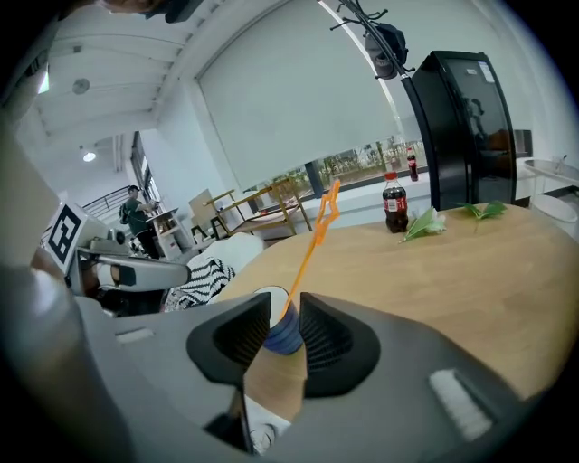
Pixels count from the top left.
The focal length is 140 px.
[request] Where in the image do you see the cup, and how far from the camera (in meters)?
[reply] x=279, y=332, 0.135 m
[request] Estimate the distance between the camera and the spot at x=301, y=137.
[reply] The spot at x=301, y=137 is at a depth of 1.063 m.
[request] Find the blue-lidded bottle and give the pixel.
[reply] I can't find the blue-lidded bottle in this picture.
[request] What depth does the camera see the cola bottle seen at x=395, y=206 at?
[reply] The z-distance from the camera to the cola bottle seen at x=395, y=206 is 0.275 m.
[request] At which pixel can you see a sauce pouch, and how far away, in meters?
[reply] I can't tell, because I don't see any sauce pouch.
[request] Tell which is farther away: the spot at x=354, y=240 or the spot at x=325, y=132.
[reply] Of the spot at x=354, y=240 and the spot at x=325, y=132, the more remote from the camera is the spot at x=325, y=132.
